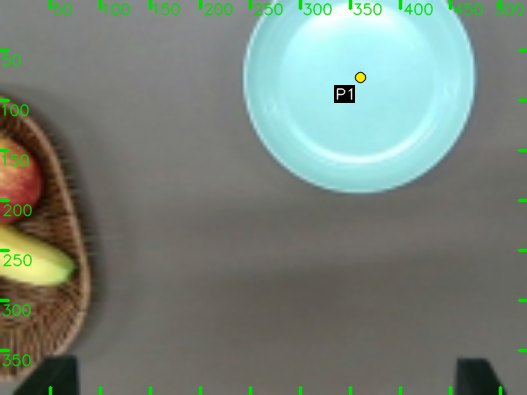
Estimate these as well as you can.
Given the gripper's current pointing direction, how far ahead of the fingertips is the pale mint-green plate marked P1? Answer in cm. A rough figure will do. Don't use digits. forty-one centimetres
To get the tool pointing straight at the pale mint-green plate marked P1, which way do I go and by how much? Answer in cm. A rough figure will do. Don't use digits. right by five centimetres, up by eight centimetres
